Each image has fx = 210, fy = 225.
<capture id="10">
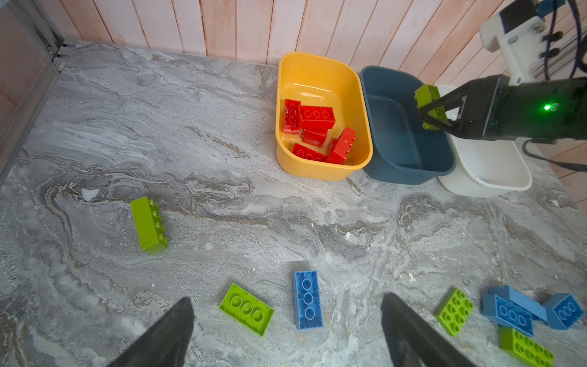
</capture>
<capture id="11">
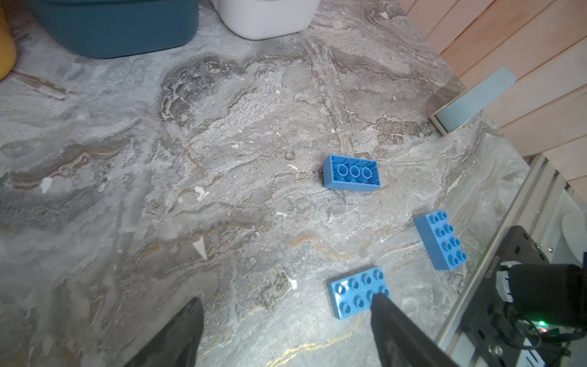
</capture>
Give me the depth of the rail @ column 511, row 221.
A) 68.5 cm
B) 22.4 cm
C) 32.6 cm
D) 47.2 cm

C) 32.6 cm

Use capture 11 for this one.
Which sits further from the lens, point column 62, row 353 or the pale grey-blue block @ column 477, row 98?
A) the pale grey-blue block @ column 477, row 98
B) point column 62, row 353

A) the pale grey-blue block @ column 477, row 98

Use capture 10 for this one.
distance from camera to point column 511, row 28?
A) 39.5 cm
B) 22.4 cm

B) 22.4 cm

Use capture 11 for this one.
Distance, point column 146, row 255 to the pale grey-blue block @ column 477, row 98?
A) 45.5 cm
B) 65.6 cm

A) 45.5 cm

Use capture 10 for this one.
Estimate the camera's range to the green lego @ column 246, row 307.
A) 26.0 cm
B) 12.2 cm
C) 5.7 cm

A) 26.0 cm

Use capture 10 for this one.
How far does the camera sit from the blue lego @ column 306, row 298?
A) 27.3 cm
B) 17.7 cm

A) 27.3 cm

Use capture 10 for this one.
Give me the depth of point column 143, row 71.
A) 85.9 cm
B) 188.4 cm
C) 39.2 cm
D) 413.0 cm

C) 39.2 cm

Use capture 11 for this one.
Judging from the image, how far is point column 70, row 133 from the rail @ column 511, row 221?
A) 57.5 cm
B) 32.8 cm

A) 57.5 cm

